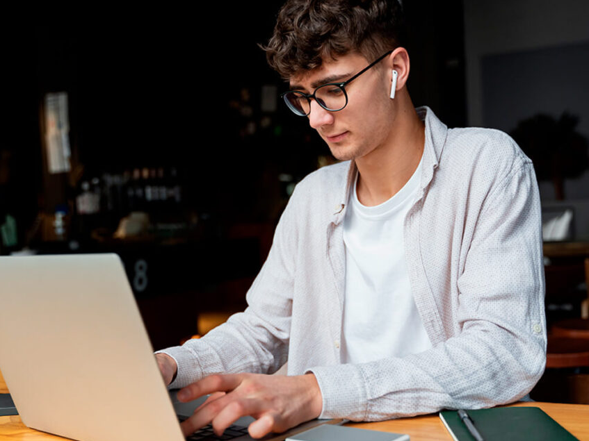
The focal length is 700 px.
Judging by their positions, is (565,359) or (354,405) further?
(565,359)

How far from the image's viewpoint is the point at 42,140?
18.5 feet

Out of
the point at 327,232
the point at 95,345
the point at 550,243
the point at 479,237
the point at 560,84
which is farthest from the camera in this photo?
the point at 560,84

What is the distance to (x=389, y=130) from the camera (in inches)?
56.4

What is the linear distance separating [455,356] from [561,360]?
63.6 inches

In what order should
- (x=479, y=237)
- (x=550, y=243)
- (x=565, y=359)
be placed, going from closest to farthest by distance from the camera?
(x=479, y=237) < (x=565, y=359) < (x=550, y=243)

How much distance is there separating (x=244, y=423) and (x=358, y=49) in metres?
0.76

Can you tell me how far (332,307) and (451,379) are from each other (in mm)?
486

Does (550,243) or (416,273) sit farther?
(550,243)

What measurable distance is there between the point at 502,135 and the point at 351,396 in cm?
67

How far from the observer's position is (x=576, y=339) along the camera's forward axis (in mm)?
2734

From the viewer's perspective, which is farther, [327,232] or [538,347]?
[327,232]

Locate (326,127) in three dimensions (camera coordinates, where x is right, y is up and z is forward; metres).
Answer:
(0.06, 0.18, 1.36)

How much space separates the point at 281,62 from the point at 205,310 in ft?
12.5

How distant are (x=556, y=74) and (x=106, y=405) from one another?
7169 millimetres

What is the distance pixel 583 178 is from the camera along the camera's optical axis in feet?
23.0

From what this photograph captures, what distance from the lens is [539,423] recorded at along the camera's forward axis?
2.99ft

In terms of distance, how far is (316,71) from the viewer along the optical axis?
1353 millimetres

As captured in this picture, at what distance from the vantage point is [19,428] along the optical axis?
1058 mm

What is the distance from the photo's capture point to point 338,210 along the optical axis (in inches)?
58.9

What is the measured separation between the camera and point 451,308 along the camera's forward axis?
1354mm

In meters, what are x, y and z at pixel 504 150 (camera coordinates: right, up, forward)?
(0.40, 0.13, 1.34)

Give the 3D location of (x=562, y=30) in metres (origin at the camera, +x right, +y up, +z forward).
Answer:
(2.72, 1.94, 7.16)
